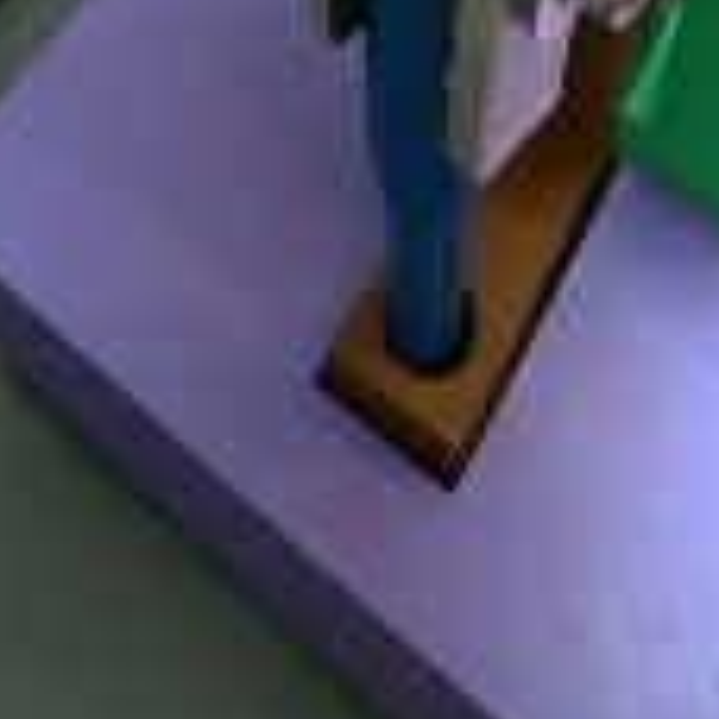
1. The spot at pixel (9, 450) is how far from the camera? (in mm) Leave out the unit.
262
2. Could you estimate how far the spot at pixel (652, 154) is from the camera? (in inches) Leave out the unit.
8.5
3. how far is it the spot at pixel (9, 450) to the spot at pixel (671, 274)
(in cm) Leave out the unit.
17.0
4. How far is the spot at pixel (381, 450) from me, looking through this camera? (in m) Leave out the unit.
0.199
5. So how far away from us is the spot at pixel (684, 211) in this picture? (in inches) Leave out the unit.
8.5
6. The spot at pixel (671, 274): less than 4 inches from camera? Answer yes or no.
No
